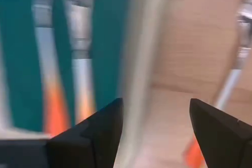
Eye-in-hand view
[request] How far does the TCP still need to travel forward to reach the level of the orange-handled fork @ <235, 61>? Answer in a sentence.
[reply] The forward distance from the fingertips along the gripper's pointing direction to the orange-handled fork @ <235, 61> is 35 millimetres.
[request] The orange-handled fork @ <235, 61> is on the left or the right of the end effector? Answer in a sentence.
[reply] To grasp the orange-handled fork @ <235, 61>, the jaws have to slide right.
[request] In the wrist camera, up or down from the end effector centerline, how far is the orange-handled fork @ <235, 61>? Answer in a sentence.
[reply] Looking through the wrist camera, the vertical separation between the gripper's forward line and the orange-handled fork @ <235, 61> is 19 millimetres up.
